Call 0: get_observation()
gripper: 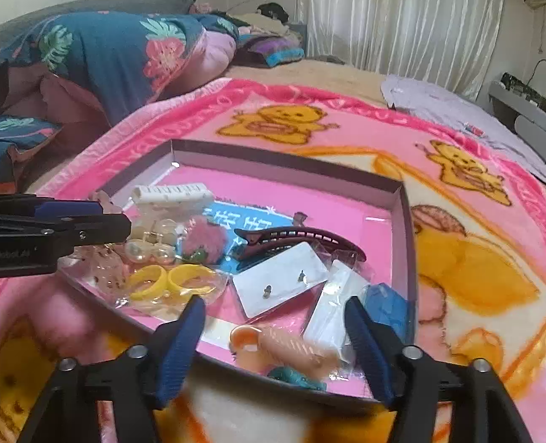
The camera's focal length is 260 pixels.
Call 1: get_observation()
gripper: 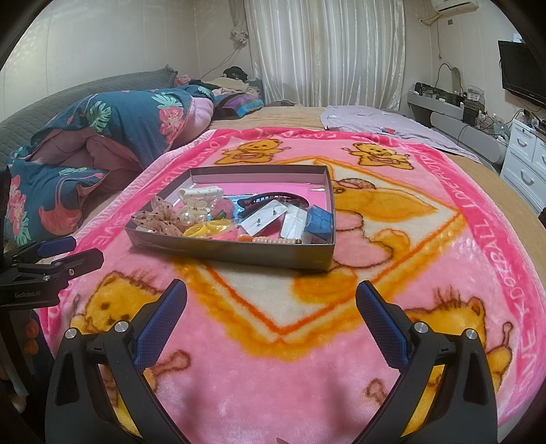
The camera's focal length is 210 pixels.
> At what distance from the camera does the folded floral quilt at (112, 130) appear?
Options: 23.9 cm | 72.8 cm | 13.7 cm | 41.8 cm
41.8 cm
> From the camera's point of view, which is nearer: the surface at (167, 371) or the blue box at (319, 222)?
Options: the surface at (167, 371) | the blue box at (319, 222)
the surface at (167, 371)
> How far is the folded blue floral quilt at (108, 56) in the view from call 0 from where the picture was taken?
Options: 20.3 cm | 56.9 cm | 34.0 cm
34.0 cm
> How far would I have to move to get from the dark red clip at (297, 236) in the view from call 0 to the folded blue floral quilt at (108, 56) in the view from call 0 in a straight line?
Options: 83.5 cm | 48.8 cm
48.8 cm
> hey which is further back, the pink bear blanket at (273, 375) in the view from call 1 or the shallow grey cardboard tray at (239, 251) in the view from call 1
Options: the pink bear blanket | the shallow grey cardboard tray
the shallow grey cardboard tray
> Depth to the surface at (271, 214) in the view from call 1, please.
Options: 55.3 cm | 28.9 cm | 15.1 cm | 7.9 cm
28.9 cm
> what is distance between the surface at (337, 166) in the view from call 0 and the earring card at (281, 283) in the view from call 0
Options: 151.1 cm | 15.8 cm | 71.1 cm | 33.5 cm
15.8 cm
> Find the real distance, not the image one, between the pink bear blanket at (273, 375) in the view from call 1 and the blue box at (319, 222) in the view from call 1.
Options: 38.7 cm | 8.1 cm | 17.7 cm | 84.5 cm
17.7 cm
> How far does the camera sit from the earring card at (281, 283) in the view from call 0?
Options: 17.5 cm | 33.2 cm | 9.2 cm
17.5 cm
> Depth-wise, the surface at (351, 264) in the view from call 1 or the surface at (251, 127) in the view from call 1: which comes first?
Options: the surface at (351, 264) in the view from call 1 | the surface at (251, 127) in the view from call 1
the surface at (351, 264) in the view from call 1
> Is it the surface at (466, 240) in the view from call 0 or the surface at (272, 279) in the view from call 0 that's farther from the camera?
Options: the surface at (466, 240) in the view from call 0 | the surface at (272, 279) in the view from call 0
the surface at (466, 240) in the view from call 0
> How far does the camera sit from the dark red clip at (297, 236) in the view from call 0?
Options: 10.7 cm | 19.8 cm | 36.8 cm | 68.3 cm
19.8 cm
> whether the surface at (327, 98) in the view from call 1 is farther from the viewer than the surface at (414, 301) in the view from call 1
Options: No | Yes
Yes
